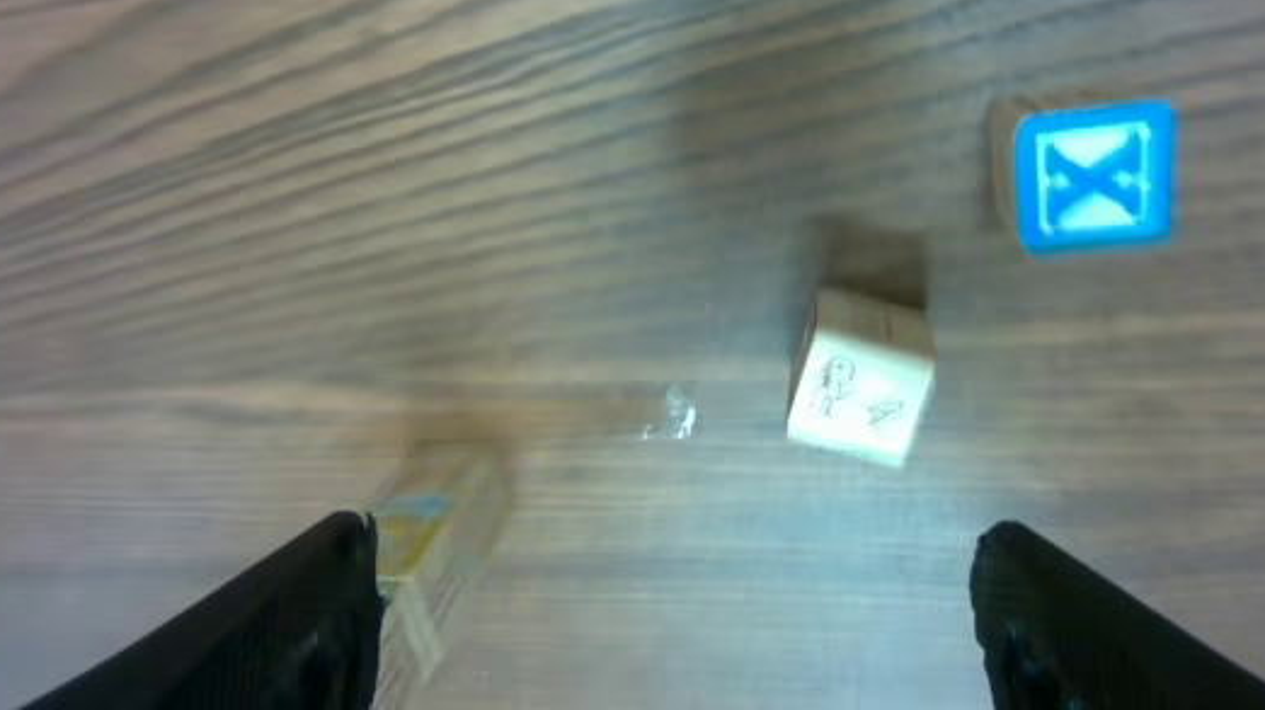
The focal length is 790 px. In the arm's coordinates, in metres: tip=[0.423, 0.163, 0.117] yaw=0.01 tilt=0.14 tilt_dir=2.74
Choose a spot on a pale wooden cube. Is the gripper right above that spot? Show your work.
Pale wooden cube: pixel (863, 379)
Where the gripper would land: (760, 233)
Offset right in the image ≈ 0.028 m
Offset up in the image ≈ -0.025 m
Image right, in the arm's axes = (cos(yaw), sin(yaw)) = (cos(0.01), sin(0.01)) = (1.000, 0.010)
Image up, in the arm's axes = (-sin(yaw), cos(yaw)) = (-0.010, 1.000)
Move = offset right · image right + offset up · image up = 0.028 · (1.000, 0.010) + (-0.025) · (-0.010, 1.000) = (0.028, -0.025) m
Goal = tip + move = (0.423, 0.163) + (0.028, -0.025) = (0.451, 0.138) m
Length of the move = √(0.028² + (-0.025)²) = 0.038 m
Lined up (within 0.02 m)? 0.038 ≥ 0.02, so no
